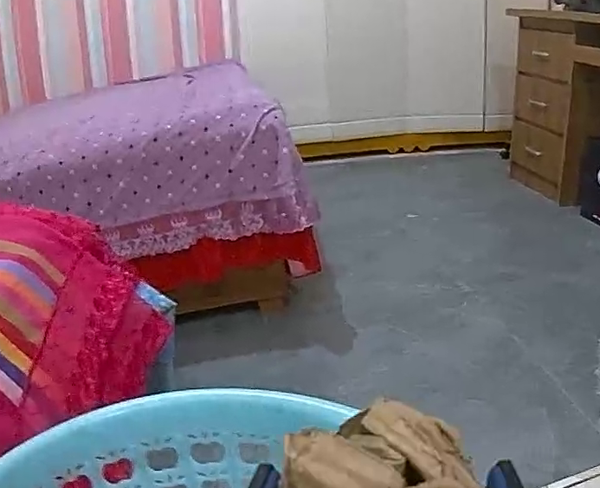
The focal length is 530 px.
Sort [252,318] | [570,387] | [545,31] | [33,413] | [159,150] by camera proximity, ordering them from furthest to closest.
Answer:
[545,31]
[252,318]
[159,150]
[570,387]
[33,413]

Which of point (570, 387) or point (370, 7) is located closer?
point (570, 387)

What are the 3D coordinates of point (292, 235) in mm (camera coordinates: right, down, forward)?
(-17, -19, 1139)

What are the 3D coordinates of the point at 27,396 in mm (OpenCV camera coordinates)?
(-202, 100, 341)

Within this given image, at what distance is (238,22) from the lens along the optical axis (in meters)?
2.253

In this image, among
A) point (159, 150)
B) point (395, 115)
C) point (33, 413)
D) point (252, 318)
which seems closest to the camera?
point (33, 413)

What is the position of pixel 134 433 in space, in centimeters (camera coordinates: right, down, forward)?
(-8.0, 8.5, 23.0)

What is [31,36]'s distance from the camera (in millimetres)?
2609

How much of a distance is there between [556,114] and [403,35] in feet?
3.023

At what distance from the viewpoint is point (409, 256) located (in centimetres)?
151.2

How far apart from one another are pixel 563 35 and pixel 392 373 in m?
1.402

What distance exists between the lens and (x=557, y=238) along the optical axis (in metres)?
1.564

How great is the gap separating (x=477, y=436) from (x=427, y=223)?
0.984 meters

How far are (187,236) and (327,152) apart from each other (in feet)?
5.027

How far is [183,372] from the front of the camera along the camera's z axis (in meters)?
1.099

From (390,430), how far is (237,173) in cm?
99.4

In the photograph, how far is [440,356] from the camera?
1.063m

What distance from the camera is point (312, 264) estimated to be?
1156 millimetres

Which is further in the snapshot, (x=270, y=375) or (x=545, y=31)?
(x=545, y=31)

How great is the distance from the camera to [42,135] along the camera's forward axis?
47.43 inches

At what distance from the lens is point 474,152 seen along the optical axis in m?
2.557

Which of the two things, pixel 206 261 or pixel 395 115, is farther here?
pixel 395 115

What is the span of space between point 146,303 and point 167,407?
13.38 inches
